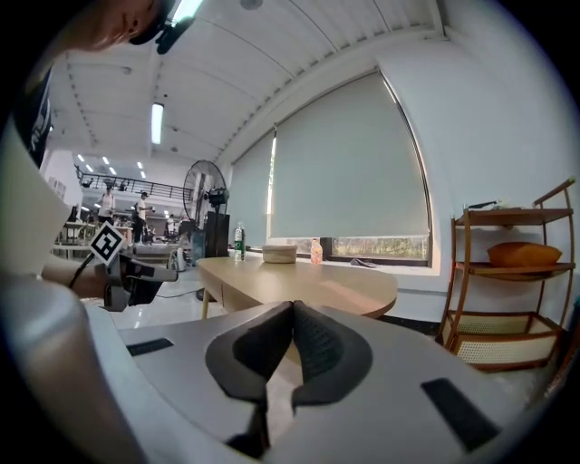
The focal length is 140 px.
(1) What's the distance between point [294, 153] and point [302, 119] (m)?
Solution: 0.66
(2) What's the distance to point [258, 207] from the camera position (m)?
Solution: 2.40
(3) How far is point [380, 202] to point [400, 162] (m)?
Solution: 0.41
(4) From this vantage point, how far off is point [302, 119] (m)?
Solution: 1.84
